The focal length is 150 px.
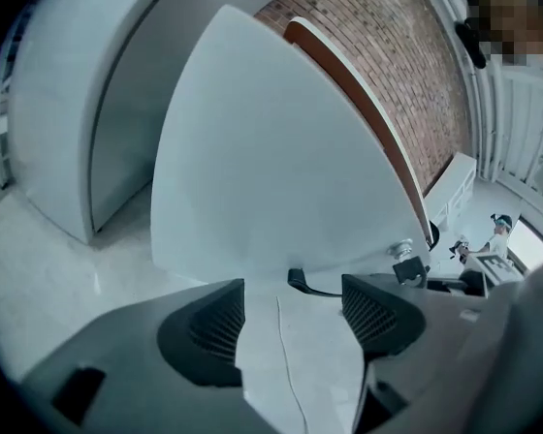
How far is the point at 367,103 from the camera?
7.40 inches

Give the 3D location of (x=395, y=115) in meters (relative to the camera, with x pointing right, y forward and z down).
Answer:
(0.824, 0.649, -0.692)

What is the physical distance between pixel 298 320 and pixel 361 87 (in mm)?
806

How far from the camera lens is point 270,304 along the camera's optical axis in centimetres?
59.2

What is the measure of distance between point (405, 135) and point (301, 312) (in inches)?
54.57

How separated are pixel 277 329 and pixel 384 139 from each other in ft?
2.390

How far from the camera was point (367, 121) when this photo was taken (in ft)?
0.799

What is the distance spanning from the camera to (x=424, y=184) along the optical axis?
3.414ft

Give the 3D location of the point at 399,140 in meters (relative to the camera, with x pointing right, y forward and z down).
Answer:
(0.268, 0.217, -0.162)

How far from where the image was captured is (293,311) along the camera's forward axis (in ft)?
1.993

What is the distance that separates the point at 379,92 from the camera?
56.4 centimetres

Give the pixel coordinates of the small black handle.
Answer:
[297,278]

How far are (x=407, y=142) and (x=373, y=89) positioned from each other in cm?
54.2

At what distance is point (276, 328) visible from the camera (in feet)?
1.691

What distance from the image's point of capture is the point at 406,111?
24.53 inches
